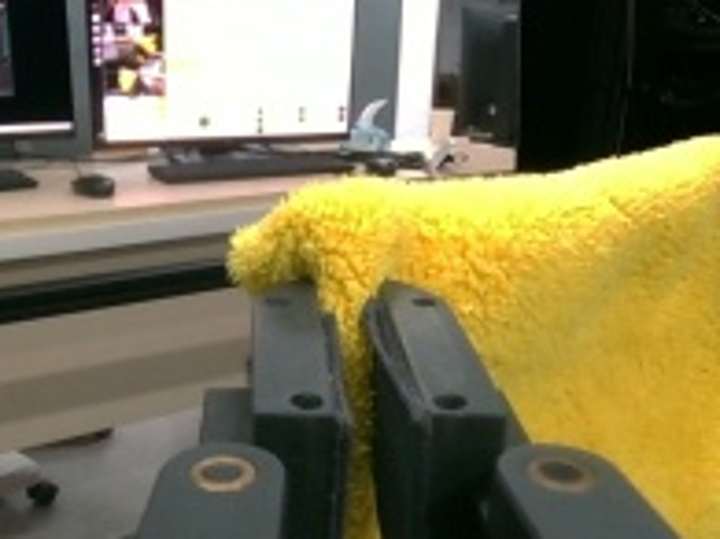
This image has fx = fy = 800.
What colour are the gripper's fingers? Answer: The gripper's fingers are dark grey.
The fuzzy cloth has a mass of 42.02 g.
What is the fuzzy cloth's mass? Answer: The fuzzy cloth's mass is 42.02 g.
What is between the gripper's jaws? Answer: Part of a fuzzy cloth is between the gripper's jaws.
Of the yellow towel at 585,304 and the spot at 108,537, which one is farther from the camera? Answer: the spot at 108,537
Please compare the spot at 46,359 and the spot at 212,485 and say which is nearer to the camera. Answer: the spot at 212,485
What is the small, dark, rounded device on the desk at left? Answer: A computer mouse
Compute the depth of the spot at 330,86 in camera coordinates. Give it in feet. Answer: 6.1 feet
